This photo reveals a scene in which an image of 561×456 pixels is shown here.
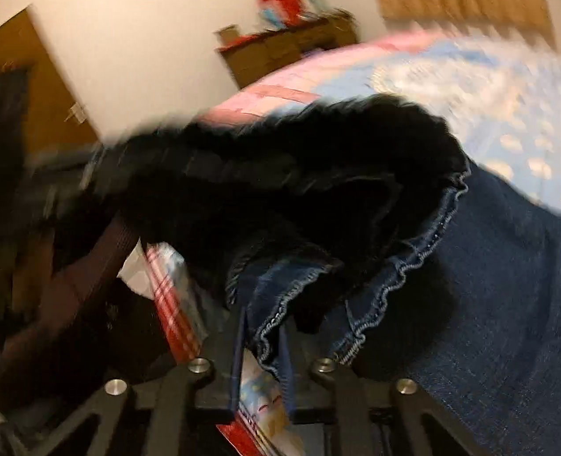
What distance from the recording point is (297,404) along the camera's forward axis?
0.064 meters

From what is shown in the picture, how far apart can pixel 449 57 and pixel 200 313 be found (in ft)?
2.538

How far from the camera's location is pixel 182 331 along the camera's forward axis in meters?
0.227

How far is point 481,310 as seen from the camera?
0.370 feet

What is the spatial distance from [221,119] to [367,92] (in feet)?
0.973

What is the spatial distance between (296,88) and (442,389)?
57.0 cm

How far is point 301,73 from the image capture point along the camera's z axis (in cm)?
57.6

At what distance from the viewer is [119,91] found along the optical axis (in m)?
1.606

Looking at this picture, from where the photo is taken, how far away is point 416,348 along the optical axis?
0.120m

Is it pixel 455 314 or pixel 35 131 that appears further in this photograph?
pixel 35 131

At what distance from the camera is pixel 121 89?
5.275 ft

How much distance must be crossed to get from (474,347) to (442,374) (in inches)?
0.84

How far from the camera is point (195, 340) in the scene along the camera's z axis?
0.689 feet

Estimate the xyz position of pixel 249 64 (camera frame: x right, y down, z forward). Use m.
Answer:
(-0.210, -1.258, 1.813)

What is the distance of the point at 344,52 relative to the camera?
63.5 cm

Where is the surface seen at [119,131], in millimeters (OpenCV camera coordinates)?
(-1213, -759, 1728)

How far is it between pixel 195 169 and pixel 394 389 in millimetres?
126

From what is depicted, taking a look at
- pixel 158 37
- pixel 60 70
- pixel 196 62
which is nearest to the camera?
pixel 60 70

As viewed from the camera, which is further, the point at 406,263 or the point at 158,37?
the point at 158,37

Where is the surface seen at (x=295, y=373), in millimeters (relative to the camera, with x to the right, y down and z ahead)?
(6, 45, 76)

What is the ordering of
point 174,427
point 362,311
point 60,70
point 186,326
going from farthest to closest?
1. point 60,70
2. point 186,326
3. point 362,311
4. point 174,427

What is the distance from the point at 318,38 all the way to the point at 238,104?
187.3 centimetres

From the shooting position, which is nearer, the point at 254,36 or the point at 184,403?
the point at 184,403
